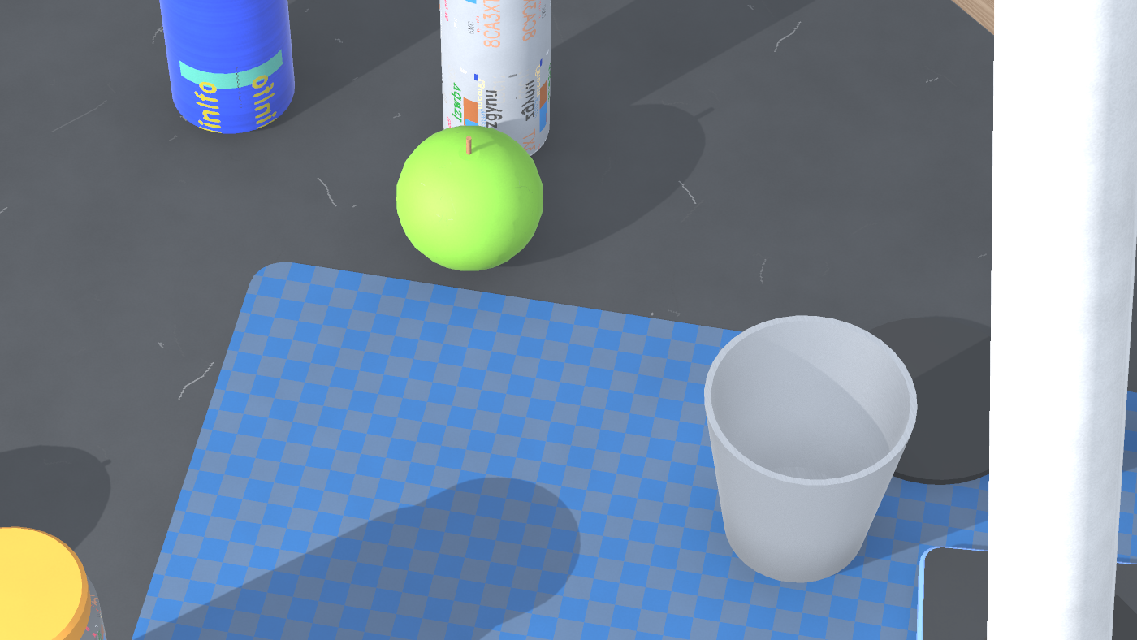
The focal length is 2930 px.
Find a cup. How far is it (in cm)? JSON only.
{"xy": [805, 429], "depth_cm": 132.1}
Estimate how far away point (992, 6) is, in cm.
274.9
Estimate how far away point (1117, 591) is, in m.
1.29
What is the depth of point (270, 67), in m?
1.44
